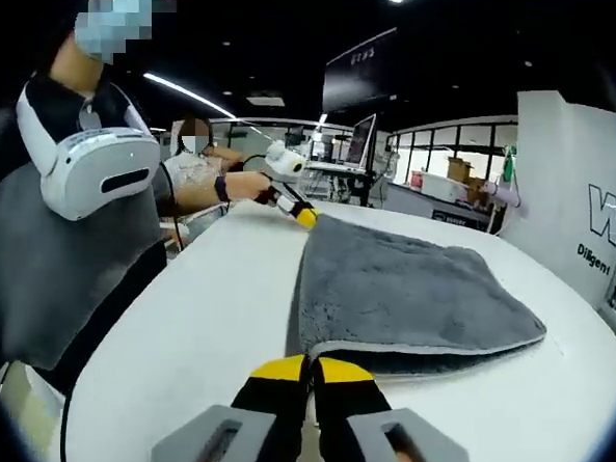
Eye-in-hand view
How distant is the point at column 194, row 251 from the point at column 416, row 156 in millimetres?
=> Roughly 6182 millimeters in a straight line.
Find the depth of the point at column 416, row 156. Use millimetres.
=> It's about 5212 millimeters away.
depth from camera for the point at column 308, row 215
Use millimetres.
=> That's 431 millimeters.
